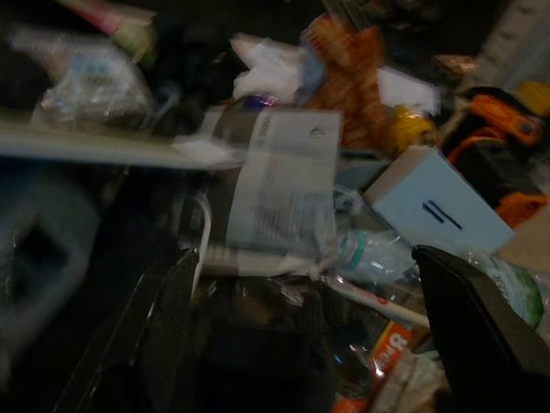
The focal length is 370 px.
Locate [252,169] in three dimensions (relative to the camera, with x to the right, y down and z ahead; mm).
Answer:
(-16, -27, 266)

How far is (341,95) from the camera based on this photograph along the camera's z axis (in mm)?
335

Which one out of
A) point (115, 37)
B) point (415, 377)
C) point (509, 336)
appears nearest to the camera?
point (509, 336)

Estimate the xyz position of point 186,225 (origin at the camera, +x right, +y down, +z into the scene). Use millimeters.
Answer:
(-56, 12, 236)

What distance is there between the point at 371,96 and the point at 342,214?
128 millimetres

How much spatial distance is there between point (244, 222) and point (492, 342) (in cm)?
18.1

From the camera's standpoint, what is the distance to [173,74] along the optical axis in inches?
13.11

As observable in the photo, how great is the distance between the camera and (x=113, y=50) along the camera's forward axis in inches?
10.65

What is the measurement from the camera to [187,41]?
0.334m

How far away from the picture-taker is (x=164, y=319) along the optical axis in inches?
3.14

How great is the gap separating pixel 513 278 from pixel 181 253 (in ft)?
0.870

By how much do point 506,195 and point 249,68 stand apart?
0.892 feet

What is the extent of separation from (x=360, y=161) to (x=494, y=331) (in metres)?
0.257

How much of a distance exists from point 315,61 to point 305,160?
11.0 cm

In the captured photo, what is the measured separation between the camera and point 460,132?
0.424m

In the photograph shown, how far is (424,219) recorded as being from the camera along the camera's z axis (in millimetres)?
284

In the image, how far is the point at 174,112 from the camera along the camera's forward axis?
0.938 ft

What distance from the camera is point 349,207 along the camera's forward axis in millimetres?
284

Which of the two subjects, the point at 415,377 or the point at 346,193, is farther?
the point at 346,193

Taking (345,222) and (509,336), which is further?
(345,222)

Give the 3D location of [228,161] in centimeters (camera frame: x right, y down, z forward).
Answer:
(-3.3, -3.2, 26.0)

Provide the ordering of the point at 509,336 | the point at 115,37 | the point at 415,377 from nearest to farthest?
the point at 509,336, the point at 415,377, the point at 115,37
